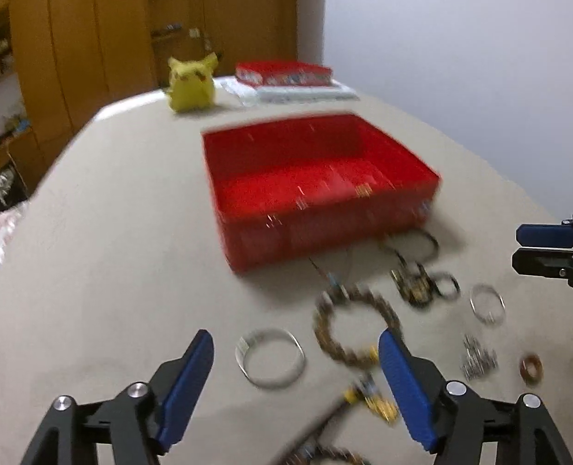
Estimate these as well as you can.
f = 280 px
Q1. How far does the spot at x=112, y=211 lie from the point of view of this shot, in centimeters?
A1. 35.5 centimeters.

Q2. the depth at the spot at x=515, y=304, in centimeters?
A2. 22.2 centimeters.

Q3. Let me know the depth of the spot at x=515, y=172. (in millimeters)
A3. 832 millimeters.

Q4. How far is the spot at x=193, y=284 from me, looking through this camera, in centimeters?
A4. 25.6 centimeters.

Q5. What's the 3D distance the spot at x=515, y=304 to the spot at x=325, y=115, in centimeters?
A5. 37.8 centimeters.

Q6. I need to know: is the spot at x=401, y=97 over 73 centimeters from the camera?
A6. Yes.

